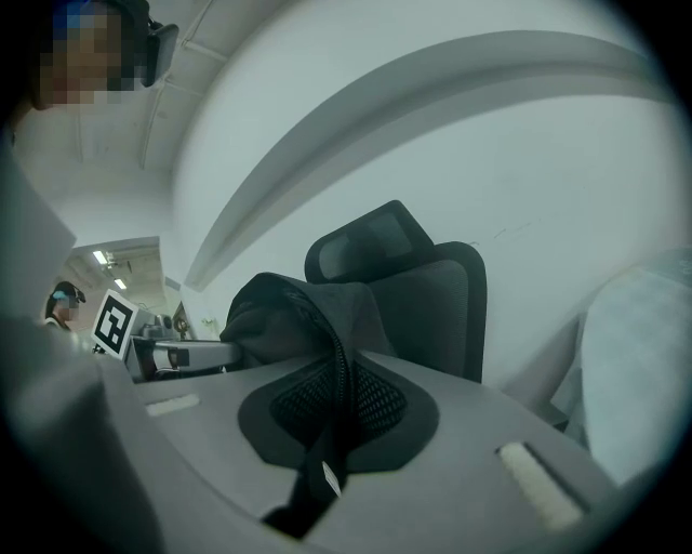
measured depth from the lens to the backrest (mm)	358
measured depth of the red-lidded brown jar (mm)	red-lidded brown jar not visible
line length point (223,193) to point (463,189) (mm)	891
